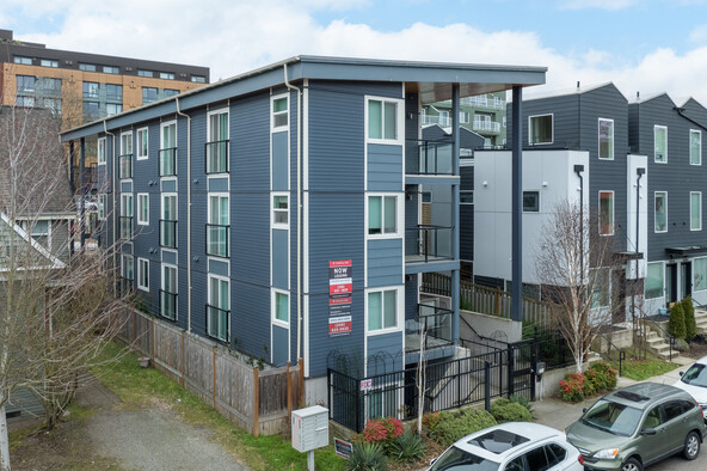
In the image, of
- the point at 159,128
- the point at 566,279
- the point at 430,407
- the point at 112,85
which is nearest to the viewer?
the point at 430,407

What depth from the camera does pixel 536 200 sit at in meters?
24.1

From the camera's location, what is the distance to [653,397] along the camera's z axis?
13838mm

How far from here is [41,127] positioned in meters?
24.0

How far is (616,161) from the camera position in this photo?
2557cm

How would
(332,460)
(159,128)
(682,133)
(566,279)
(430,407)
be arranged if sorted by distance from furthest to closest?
(682,133) → (159,128) → (566,279) → (430,407) → (332,460)

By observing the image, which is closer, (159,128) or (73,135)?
(159,128)

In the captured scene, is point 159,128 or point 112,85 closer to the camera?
point 159,128

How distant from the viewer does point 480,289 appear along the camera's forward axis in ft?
75.4

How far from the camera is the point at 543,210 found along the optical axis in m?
23.7

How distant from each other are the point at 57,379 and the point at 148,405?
468 centimetres

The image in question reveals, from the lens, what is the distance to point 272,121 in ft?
56.5

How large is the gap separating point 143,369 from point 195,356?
3.59 metres

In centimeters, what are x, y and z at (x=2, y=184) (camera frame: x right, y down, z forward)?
(-843, -122, 1499)

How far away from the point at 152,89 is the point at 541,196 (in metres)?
62.3

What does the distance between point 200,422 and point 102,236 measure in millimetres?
17733

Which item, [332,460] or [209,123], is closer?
[332,460]

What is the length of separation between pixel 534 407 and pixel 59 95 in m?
56.0

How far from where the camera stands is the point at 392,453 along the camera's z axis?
44.3 feet

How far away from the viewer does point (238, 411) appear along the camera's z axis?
49.5 ft

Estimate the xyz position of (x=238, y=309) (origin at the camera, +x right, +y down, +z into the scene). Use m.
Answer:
(-3.53, 2.25, 19.16)

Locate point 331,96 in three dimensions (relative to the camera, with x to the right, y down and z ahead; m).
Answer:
(-0.57, -3.60, 16.19)

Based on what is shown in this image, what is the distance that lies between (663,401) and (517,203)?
7.64 m
